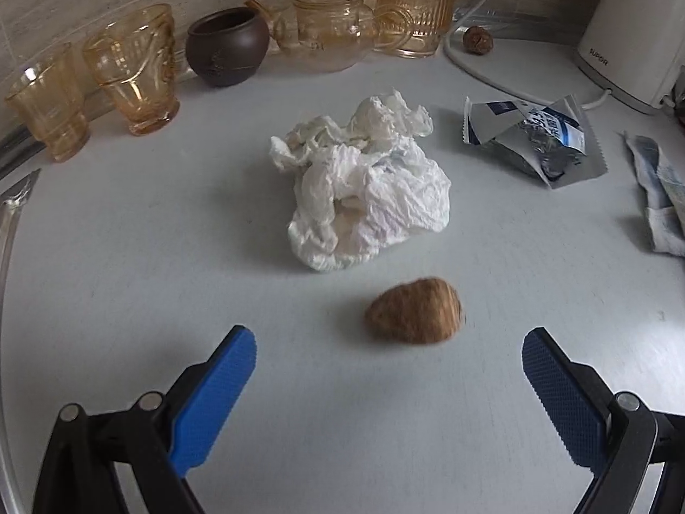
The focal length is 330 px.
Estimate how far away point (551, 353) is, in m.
0.090
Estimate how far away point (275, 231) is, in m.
0.170
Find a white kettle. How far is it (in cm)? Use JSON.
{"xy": [639, 38], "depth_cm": 25.7}
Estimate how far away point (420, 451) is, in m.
0.120
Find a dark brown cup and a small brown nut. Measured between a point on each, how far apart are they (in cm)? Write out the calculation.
Dark brown cup: at (227, 45), depth ≈ 20.1 cm
Small brown nut: at (422, 311), depth ≈ 12.9 cm
Difference in the image plane ≈ 22.4 cm
Depth difference = 20.1 - 12.9 = 7.2 cm
Total distance = √(difference in the image plane² + depth difference²) = √(22.4² + 7.2²) = 23.5 cm
